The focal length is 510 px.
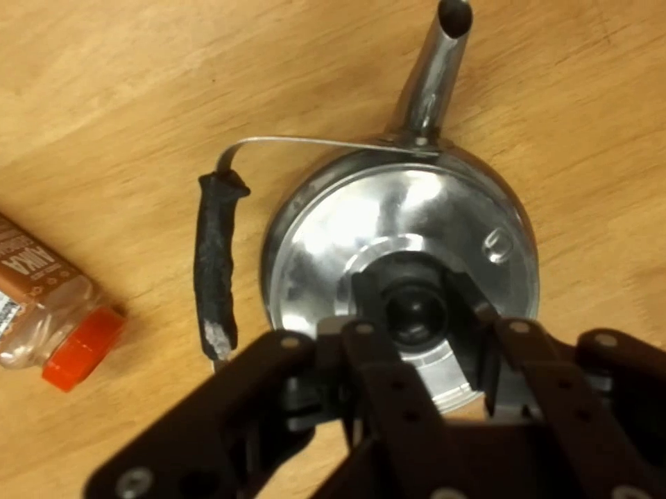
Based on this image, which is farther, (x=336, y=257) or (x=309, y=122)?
(x=309, y=122)

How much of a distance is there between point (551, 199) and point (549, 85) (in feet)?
0.171

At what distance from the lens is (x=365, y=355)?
0.112m

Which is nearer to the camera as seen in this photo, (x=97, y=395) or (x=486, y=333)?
(x=486, y=333)

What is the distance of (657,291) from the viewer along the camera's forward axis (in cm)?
25.3

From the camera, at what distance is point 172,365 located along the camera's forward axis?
26.7cm

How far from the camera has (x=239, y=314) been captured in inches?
10.23

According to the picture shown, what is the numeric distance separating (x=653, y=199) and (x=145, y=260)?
24.7 centimetres

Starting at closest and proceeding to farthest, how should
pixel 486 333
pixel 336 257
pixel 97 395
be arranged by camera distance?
pixel 486 333 < pixel 336 257 < pixel 97 395

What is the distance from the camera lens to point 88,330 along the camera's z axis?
0.230 m

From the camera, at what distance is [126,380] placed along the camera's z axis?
0.269m

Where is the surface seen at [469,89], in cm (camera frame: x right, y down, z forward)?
(6.1, -7.2, 23.1)

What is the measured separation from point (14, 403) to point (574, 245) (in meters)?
0.303

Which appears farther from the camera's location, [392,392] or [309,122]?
[309,122]

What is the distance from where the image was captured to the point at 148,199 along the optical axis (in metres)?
0.245

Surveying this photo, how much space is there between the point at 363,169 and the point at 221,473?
108 mm

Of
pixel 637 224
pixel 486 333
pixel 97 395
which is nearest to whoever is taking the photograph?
pixel 486 333

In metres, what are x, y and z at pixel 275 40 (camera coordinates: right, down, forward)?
(-0.026, -0.093, 0.227)

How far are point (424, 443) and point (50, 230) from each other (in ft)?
0.762

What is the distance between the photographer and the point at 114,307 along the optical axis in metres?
0.259

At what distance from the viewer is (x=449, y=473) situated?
0.072 m

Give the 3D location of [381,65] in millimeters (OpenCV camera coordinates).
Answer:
(22, -83, 229)

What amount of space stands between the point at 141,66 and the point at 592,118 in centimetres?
20.6
